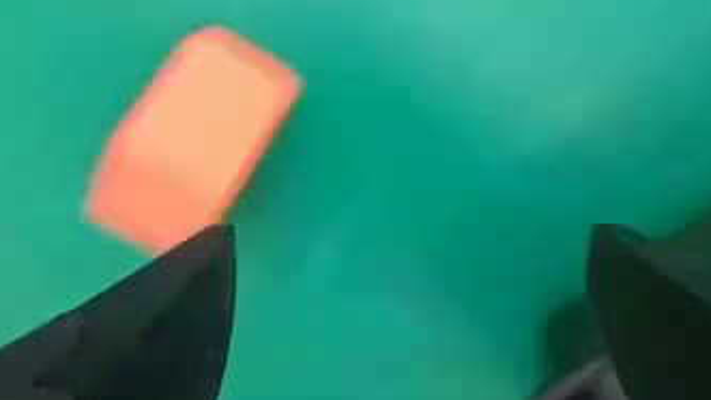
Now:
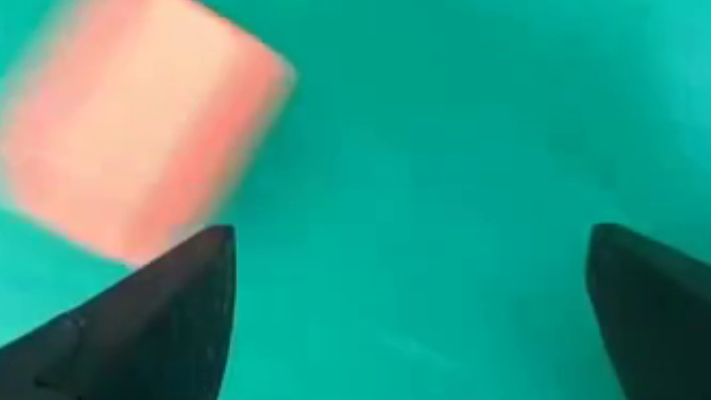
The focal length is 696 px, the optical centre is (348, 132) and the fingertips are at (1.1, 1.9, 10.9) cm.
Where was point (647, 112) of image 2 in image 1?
[513, 112]
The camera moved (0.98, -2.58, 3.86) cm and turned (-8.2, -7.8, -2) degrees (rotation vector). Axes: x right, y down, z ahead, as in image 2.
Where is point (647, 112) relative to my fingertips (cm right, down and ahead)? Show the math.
Match in image 1: (513, 112)
Lens distortion: small
Without the rotation = (513, 112) rotated by (8.2, 7.8, 2) degrees = (623, 16)
Shift in y = 16 − 112 = -96 px
Pixels from centre = 16 − 132 = -116 px
Depth = (focal length × move down − pixels from centre × move ahead) ÷ shift = (696 × (-2.58) − (-116) × 3.86) ÷ (-96) = (-1795.68 − (-447.76)) ÷ (-96) = -1347.92 ÷ (-96) = 14.0 cm
Right of the camera = (x − centre x) × depth ÷ focal length = (647 − 348) × 14.0 ÷ 696 = 6.0 cm
Down from the camera = (y − centre y) × depth ÷ focal length = (112 − 132) × 14.0 ÷ 696 = -0.4 cm
From the fingertips = (right, down, depth) − fingertips = (6.0, -0.4, 14.0) − (1.1, 1.9, 10.9) = (4.9, -2.3, 3.1) cm
Between the fingers? no
